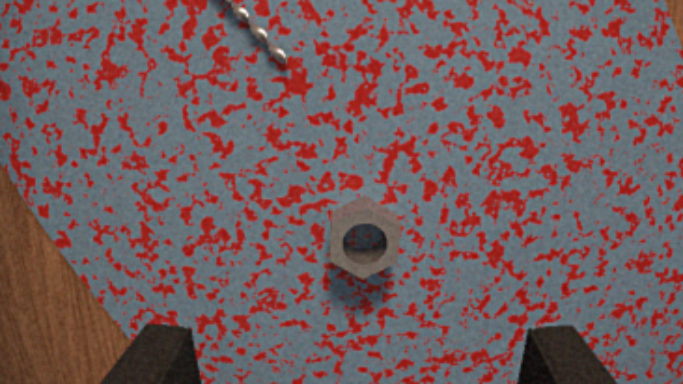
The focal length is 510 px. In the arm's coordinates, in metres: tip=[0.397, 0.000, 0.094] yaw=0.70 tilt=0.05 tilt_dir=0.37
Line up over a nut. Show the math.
Nut: at (366, 256)
Where the gripper would land: (345, 185)
Offset right in the image ≈ 0.008 m
Offset up in the image ≈ -0.026 m
Image right, in the arm's axes = (cos(yaw), sin(yaw)) = (cos(0.70), sin(0.70)) = (0.765, 0.644)
Image up, in the arm's axes = (-sin(yaw), cos(yaw)) = (-0.644, 0.765)
Move = offset right × image right + offset up × image up = 0.008 × (0.765, 0.644) + (-0.026) × (-0.644, 0.765) = (0.023, -0.015) m
Goal = tip + move = (0.397, 0.000) + (0.023, -0.015) = (0.420, -0.015) m
Length of the move = √(0.023² + (-0.015)²) = 0.027 m
Lined up already (within 0.02 m)? 0.027 ≥ 0.02, so no
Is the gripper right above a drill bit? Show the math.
Drill bit: at (236, 8)
Where the gripper would land: (345, 185)
Offset right in the image ≈ -0.038 m
Offset up in the image ≈ 0.068 m
Image right, in the arm's axes = (cos(yaw), sin(yaw)) = (cos(0.70), sin(0.70)) = (0.765, 0.644)
Image up, in the arm's axes = (-sin(yaw), cos(yaw)) = (-0.644, 0.765)
Move = offset right × image right + offset up × image up = -0.038 × (0.765, 0.644) + 0.068 × (-0.644, 0.765) = (-0.073, 0.028) m
Goal = tip + move = (0.397, 0.000) + (-0.073, 0.028) = (0.324, 0.028) m
Length of the move = √((-0.073)² + 0.028²) = 0.078 m
Lined up (within 0.02 m)? 0.078 ≥ 0.02, so no
